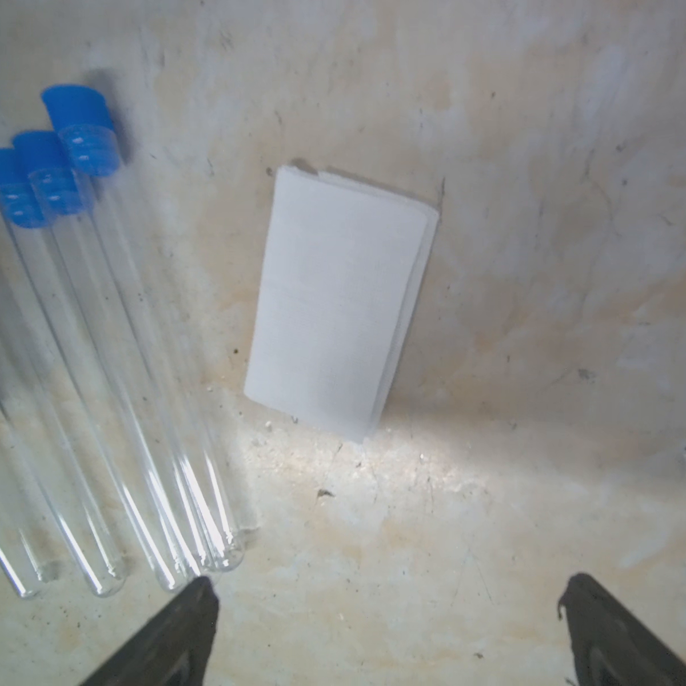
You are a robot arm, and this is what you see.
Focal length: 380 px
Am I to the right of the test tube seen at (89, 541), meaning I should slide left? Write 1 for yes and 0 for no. 1
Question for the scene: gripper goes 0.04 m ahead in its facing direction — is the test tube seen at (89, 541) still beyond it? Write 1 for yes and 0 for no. 1
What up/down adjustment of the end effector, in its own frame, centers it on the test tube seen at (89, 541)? down: 0.054 m
